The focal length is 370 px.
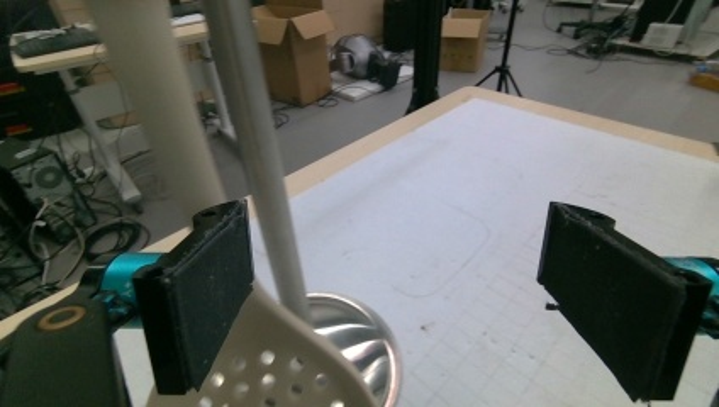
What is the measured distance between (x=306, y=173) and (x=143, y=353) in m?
0.32

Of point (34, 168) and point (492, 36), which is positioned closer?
point (34, 168)

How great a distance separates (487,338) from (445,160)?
0.29 metres

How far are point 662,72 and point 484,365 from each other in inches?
128.64

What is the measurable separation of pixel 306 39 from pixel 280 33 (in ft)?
0.55

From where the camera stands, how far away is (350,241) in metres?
0.41

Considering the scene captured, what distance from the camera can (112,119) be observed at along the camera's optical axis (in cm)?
220.1

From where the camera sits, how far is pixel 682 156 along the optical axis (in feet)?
1.72

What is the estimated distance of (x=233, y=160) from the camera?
1881 mm

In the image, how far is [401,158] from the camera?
1.815 feet

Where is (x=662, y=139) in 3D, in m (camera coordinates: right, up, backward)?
(0.482, 0.102, -0.581)

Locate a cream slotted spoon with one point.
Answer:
[280,363]

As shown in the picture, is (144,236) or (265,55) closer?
(144,236)

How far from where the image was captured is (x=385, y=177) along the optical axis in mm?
516

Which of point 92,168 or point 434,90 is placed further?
point 92,168

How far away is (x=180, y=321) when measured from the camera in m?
0.06

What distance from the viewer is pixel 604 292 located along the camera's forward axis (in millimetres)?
74

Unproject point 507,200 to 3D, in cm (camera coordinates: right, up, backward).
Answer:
(18.6, 0.3, -46.2)
